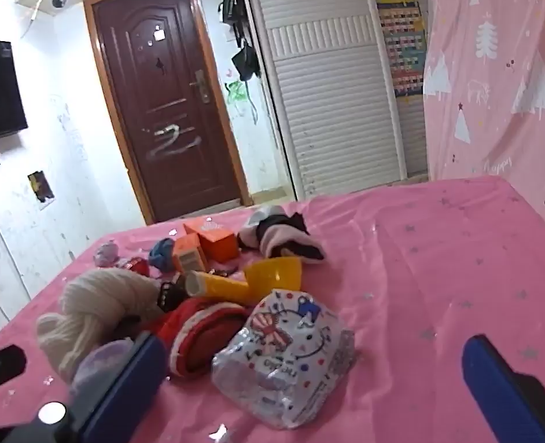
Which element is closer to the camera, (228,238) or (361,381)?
(361,381)

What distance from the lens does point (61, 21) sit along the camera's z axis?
2186mm

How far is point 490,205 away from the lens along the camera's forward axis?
30.5cm

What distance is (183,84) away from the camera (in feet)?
8.512

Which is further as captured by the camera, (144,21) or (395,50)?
(144,21)

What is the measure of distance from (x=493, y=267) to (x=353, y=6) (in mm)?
2185

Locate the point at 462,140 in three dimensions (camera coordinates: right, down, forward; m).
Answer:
(0.833, -0.374, 1.398)

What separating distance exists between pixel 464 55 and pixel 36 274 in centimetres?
232.8

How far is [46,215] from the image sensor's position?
1858mm

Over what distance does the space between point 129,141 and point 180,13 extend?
1.092 metres

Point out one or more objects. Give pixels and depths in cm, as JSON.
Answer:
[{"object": "printed wrapper", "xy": [284, 357], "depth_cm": 17.1}]

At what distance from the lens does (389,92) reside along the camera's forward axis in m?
2.087

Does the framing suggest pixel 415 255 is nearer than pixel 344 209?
Yes

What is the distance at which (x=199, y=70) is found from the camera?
2562mm

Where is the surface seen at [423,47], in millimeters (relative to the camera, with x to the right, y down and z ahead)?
(977, -1196, 2047)

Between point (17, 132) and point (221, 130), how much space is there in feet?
5.143

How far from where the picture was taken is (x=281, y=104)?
2.078 m

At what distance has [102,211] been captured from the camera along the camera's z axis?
107.52 inches
